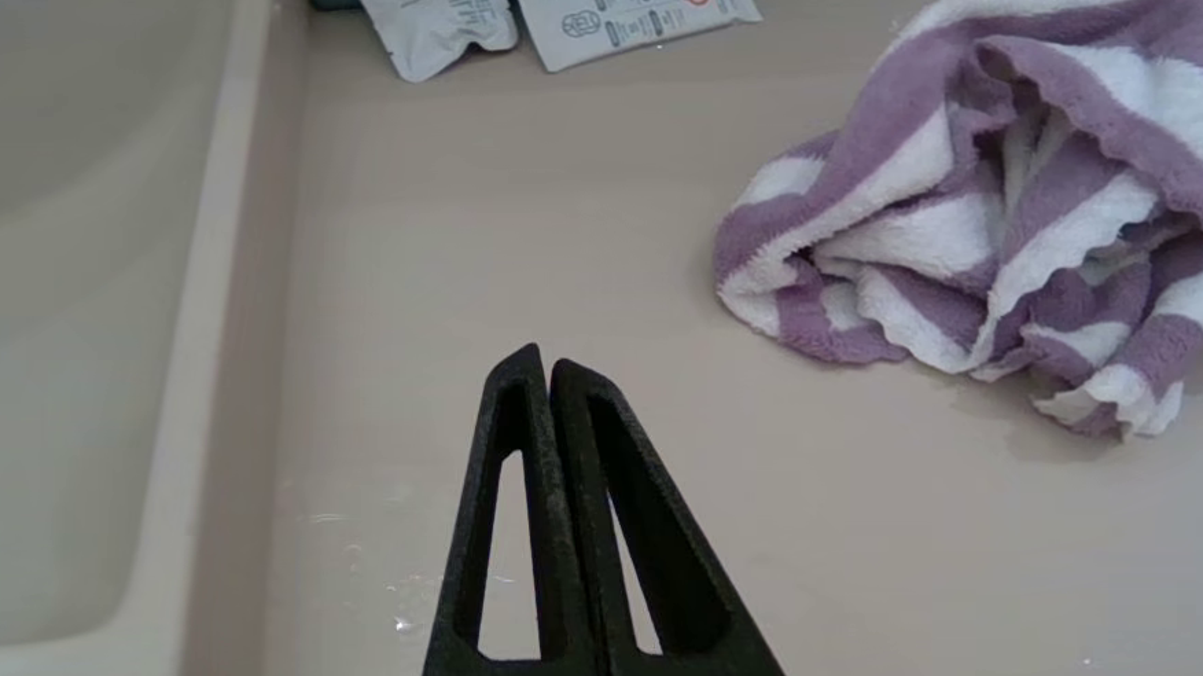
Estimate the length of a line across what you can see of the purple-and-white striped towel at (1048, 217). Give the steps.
Physical span ≈ 13.2 cm
Endpoints: (886, 52), (1190, 362)
Apparent span = √((1190 - 886)² + (362 - 52)²) = 434 px
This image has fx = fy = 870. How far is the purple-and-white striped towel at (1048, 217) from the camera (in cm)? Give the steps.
Distance = focal length · physical span / apparent span = 870 · 13.2 / 434 = 26.5 cm
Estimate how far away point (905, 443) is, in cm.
28.1
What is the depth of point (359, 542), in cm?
26.9
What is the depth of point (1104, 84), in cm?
26.6
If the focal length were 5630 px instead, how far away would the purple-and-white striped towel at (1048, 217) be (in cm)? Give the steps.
Distance = focal length · physical span / apparent span = 5630 · 13.2 / 434 = 171.2 cm
